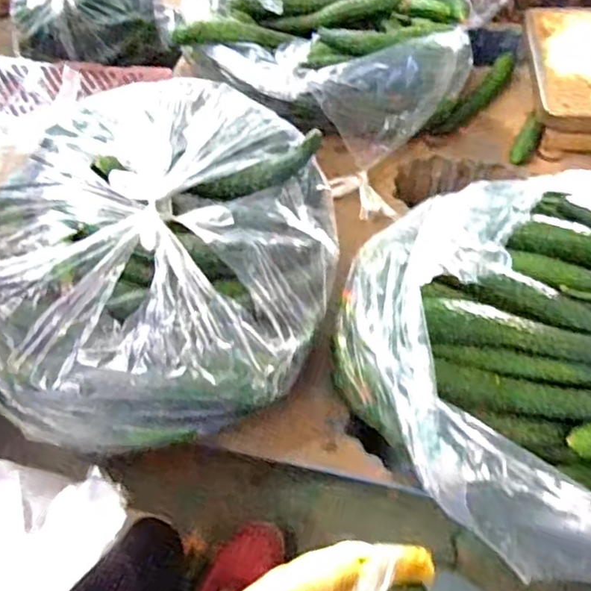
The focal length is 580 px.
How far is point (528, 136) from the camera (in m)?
0.98
